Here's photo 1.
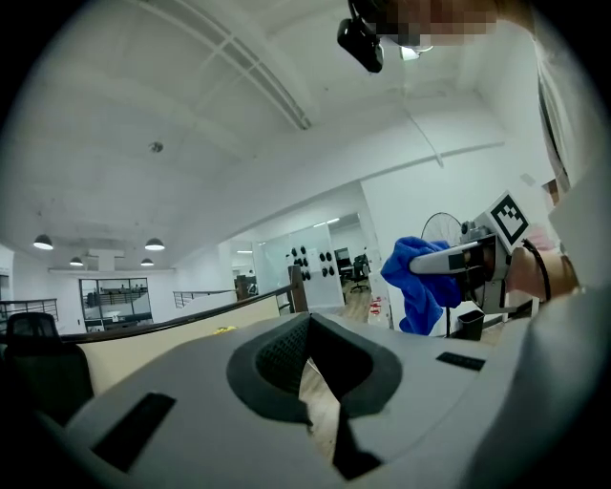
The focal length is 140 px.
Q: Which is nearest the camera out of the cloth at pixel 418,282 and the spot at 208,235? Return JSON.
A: {"value": "cloth at pixel 418,282"}
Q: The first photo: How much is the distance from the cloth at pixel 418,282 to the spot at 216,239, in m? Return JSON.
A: {"value_m": 3.61}
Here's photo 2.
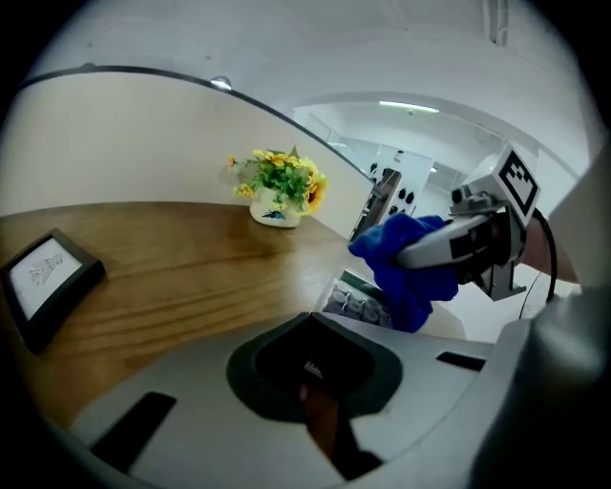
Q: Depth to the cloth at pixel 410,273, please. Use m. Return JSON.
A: {"value_m": 0.13}
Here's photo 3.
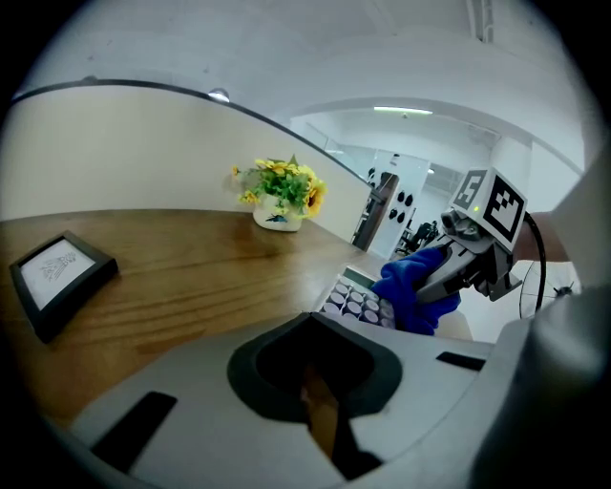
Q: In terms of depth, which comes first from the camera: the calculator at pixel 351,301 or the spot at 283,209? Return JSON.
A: {"value": "calculator at pixel 351,301"}
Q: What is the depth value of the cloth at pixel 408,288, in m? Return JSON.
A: {"value_m": 0.15}
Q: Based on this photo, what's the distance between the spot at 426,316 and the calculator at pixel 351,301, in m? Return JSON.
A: {"value_m": 0.10}
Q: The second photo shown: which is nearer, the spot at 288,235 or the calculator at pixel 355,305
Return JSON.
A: {"value": "calculator at pixel 355,305"}
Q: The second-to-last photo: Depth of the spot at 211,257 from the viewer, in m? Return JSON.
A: {"value_m": 0.17}
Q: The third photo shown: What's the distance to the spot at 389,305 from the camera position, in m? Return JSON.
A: {"value_m": 0.16}
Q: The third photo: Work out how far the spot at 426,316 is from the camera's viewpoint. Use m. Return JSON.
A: {"value_m": 0.14}
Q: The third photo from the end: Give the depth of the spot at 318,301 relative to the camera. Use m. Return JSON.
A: {"value_m": 3.84}
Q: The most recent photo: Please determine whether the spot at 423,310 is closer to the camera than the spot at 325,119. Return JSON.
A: {"value": true}
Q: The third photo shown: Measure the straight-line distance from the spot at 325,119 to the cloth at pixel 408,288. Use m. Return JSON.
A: {"value_m": 4.13}
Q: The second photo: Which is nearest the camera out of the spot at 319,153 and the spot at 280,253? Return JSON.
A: {"value": "spot at 280,253"}
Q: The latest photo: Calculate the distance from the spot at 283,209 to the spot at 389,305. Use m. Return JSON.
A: {"value_m": 0.24}
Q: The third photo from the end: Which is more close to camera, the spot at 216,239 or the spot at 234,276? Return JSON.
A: {"value": "spot at 216,239"}
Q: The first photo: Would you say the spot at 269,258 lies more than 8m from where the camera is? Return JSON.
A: {"value": false}
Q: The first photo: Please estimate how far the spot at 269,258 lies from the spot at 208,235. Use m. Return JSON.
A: {"value_m": 2.05}
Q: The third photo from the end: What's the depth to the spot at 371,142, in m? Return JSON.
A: {"value_m": 1.58}
